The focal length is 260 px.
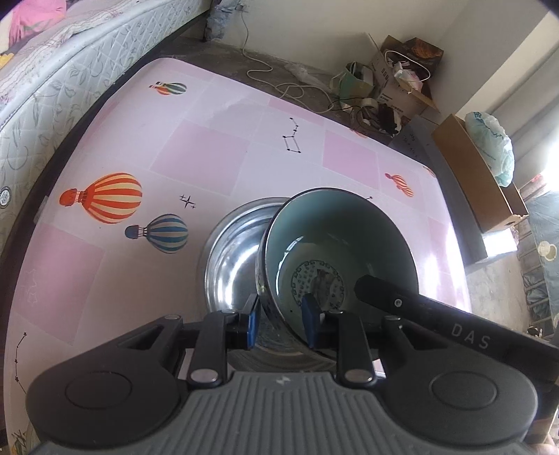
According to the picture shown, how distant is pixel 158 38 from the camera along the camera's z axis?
0.663m

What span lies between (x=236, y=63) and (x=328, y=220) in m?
1.430

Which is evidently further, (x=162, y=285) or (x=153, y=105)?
(x=153, y=105)

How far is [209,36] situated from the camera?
3.672 feet

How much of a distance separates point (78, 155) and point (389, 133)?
130.1 centimetres

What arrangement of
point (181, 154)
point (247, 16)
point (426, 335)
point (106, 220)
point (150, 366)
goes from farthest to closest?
1. point (247, 16)
2. point (181, 154)
3. point (106, 220)
4. point (426, 335)
5. point (150, 366)

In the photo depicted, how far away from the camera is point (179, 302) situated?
0.212 metres

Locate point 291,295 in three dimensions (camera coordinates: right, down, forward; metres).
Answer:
(0.007, 0.035, 0.162)

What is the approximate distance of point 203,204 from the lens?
0.859 ft

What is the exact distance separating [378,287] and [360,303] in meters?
0.031

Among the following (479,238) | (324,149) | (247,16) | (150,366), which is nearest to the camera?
(150,366)

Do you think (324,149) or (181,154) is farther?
(324,149)

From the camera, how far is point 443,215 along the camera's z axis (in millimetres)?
416

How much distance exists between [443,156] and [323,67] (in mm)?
1084

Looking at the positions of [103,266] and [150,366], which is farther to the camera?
[103,266]

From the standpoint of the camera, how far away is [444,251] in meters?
0.371

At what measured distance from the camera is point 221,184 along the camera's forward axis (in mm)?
280

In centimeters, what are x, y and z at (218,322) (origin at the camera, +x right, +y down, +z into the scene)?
(-2.3, 3.0, 9.0)

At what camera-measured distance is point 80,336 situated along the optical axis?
0.534 ft

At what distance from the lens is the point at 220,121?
323mm

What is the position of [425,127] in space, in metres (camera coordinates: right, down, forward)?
(0.497, -0.385, 0.744)

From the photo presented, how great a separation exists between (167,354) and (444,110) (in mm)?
1454

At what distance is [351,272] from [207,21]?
1556mm
